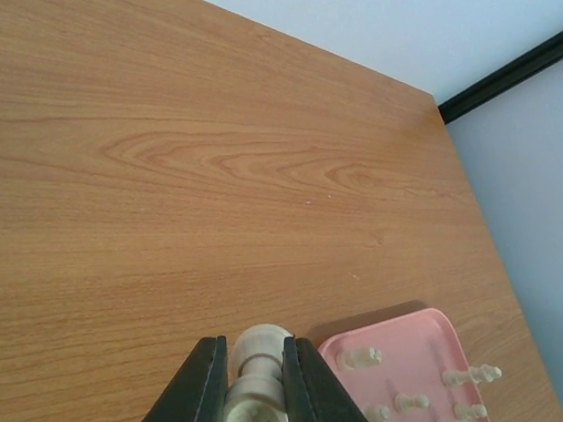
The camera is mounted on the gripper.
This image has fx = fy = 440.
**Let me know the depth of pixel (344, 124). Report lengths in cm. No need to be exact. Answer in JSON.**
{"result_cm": 53}

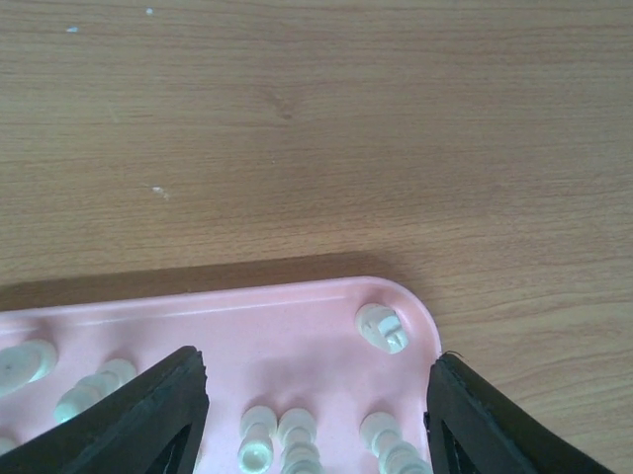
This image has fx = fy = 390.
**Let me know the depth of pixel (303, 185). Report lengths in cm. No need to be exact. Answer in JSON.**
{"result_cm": 18}

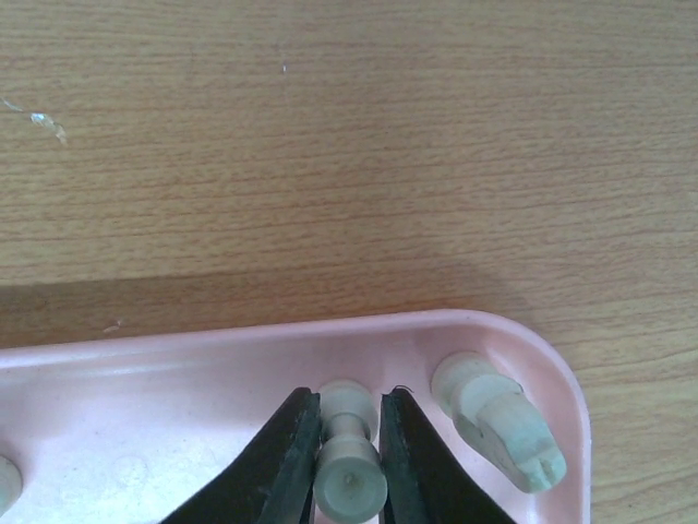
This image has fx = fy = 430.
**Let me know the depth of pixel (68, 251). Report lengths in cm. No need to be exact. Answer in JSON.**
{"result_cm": 10}

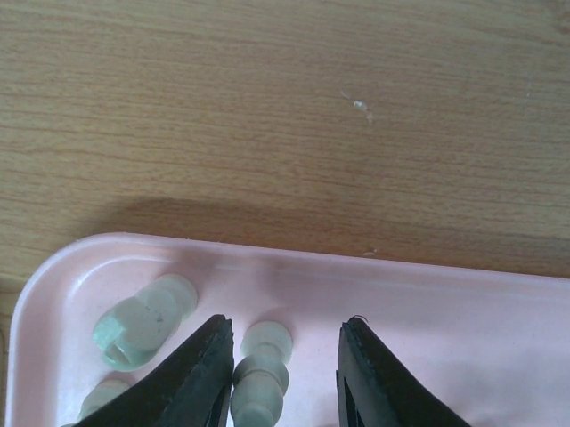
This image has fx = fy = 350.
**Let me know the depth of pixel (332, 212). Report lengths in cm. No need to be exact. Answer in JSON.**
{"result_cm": 12}

